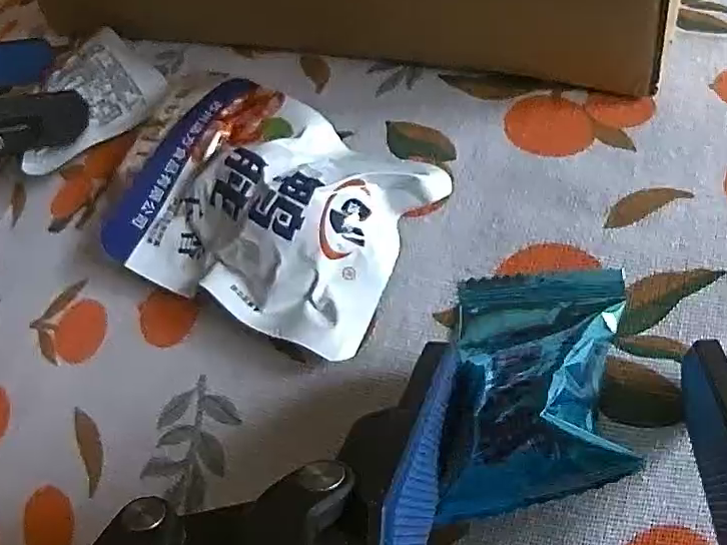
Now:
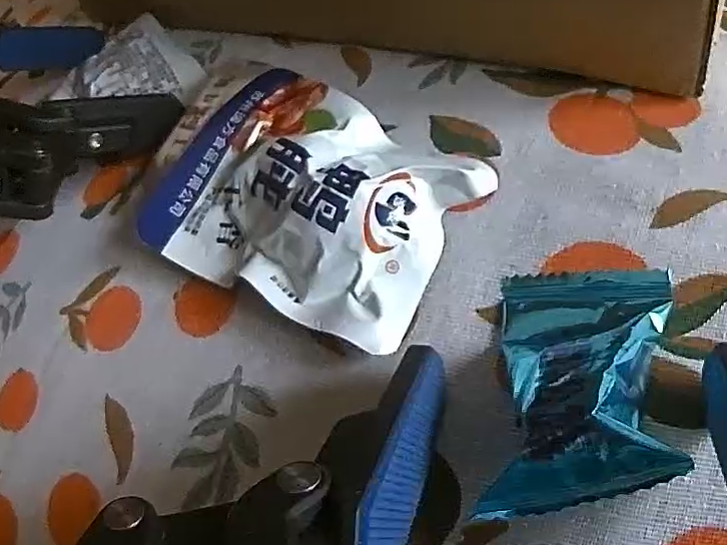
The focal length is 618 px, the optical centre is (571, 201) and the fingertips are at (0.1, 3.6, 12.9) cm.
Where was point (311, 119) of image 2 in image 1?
[269, 128]
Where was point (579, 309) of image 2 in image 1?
[534, 310]
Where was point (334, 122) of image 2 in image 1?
[291, 130]
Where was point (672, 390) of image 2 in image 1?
[634, 389]
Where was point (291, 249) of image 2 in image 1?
[250, 258]
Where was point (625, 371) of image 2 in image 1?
[576, 372]
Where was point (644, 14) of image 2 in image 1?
[597, 16]
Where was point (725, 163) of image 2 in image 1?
[681, 161]
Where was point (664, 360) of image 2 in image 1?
[619, 359]
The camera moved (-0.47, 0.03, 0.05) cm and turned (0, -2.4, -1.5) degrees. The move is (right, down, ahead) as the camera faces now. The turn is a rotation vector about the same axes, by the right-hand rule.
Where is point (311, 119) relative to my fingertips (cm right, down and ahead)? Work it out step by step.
In image 1: (269, 128)
Lens distortion: too large to triangulate
Depth ≈ 15.6 cm
Right of the camera ≈ -7.0 cm
Down from the camera ≈ -2.2 cm
From the fingertips = (right, down, depth) - fingertips = (-7.0, -2.2, 15.6) - (0.1, 3.6, 12.9) = (-7.1, -5.8, 2.7) cm
Between the fingers? no
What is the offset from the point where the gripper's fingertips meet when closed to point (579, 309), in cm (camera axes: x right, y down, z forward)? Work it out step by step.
In image 1: (534, 310)
Lens distortion: small
With the camera's turn undone = (534, 310) rotated by (0, 2.4, 1.5) degrees = (557, 309)
Shift in x = 557 - 579 = -22 px
Pixels from centre = 557 - 571 = -14 px
Depth = (focal length * move right - pixels from centre * move ahead) / shift = (618 * (-0.47) - (-14) * 0.05) / (-22) = (-290.46 - (-0.7)) / (-22) = -289.76 / (-22) = 13.2 cm
Right of the camera = (x - centre x) * depth / focal length = (579 - 571) * 13.2 / 618 = 0.2 cm
Down from the camera = (y - centre y) * depth / focal length = (309 - 201) * 13.2 / 618 = 2.3 cm
From the fingertips = (right, down, depth) - fingertips = (0.2, 2.3, 13.2) - (0.1, 3.6, 12.9) = (0.1, -1.3, 0.3) cm
Between the fingers? maybe
